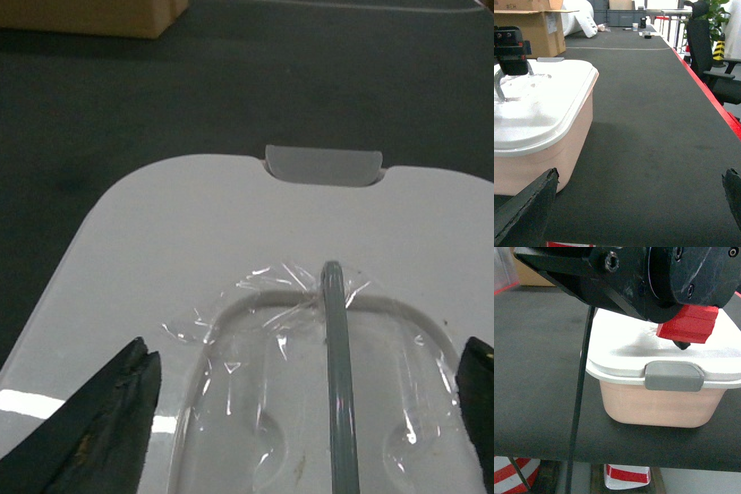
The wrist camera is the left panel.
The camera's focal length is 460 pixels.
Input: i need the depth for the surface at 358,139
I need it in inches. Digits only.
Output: 25
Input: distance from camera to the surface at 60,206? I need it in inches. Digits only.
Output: 20
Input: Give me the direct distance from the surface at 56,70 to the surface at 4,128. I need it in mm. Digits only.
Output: 211
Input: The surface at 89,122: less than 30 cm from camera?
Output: no
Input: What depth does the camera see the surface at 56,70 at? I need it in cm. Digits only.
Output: 80
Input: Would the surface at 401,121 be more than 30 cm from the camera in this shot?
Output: yes
